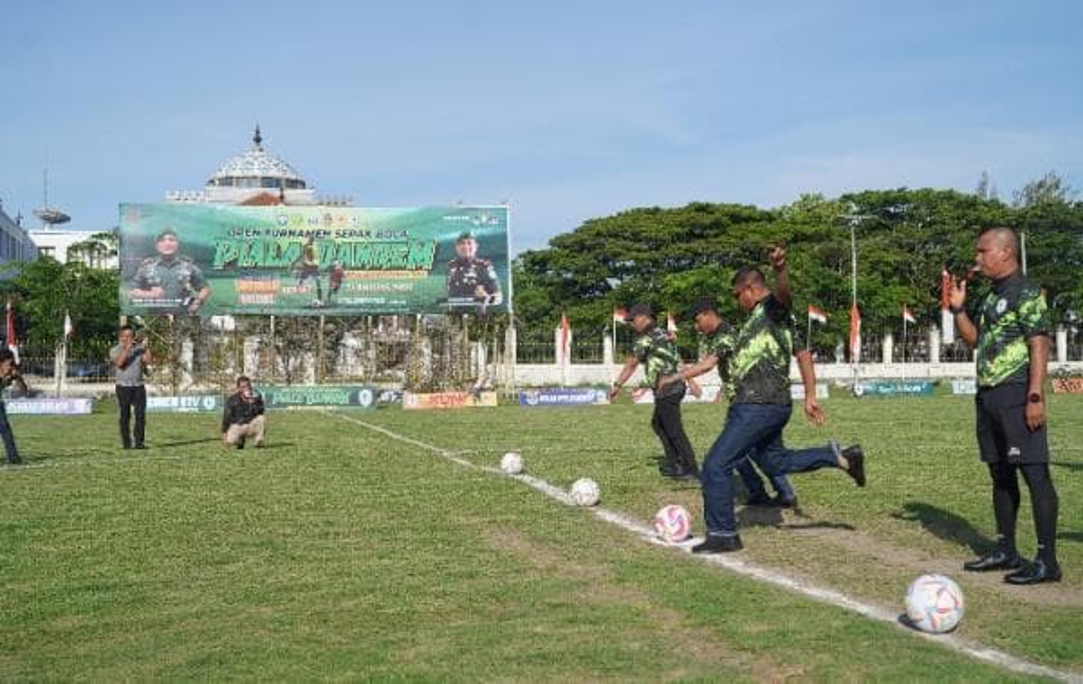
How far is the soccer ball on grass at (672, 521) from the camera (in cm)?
871.9
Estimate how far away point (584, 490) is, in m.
10.773
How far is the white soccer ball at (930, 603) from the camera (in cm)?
582.0
